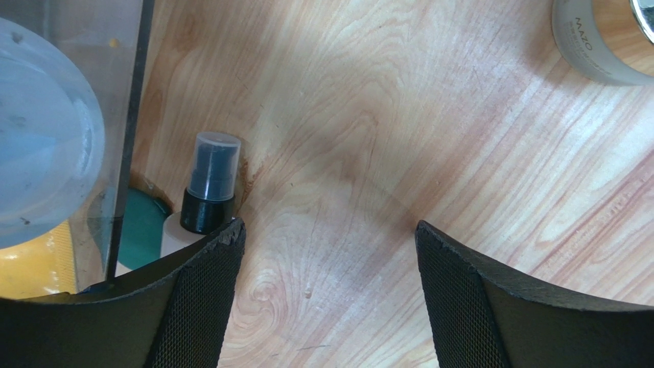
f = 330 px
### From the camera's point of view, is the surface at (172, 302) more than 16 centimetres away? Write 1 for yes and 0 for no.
0

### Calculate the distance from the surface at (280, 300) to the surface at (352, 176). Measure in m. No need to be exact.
About 0.08 metres, straight-line.

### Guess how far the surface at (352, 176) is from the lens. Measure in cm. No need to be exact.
I'd say 15 centimetres.

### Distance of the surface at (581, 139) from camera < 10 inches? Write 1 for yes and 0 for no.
1

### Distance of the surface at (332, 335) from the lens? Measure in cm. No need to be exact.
About 18 centimetres from the camera.

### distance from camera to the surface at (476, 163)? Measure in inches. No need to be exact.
The depth is 6 inches.

